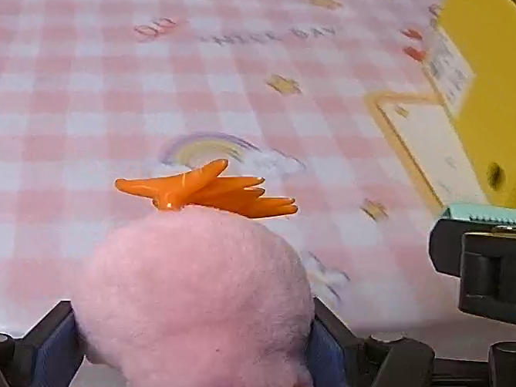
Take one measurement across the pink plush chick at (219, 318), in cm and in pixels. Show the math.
Real size ~ 5.1 cm
Edges: (86, 343), (312, 302)
Size in pixels = sqrt((312 - 86)**2 + (343 - 302)**2) = 230 px
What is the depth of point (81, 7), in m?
0.531
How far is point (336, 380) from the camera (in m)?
0.104
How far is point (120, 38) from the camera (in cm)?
48.7
